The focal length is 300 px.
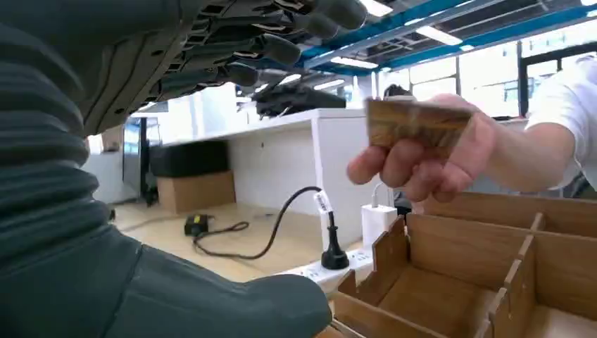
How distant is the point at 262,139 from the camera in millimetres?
890
